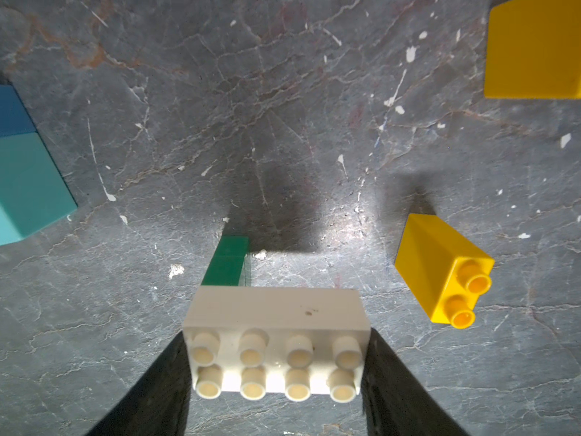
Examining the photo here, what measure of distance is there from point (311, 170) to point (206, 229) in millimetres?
63

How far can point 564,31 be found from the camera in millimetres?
76

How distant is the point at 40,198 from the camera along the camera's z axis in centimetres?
10.4

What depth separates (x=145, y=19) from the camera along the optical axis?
9.2 cm

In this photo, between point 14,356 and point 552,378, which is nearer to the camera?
point 14,356

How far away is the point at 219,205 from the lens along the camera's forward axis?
0.409ft

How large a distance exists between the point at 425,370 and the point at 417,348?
2.2cm

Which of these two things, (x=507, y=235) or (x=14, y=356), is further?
(x=14, y=356)

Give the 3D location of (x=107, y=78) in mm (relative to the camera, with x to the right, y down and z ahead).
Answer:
(-80, -57, 99)

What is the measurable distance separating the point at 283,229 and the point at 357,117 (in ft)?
0.206

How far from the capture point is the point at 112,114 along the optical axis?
10.5cm

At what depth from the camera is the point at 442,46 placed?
101 mm

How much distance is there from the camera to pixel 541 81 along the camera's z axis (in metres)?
0.086

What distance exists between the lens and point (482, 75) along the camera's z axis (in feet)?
0.349

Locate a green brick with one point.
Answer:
(228, 260)

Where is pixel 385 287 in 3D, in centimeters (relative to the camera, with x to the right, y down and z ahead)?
(5.6, 3.8, 15.0)

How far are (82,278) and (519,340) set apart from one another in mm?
278

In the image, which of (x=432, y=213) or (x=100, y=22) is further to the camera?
(x=432, y=213)
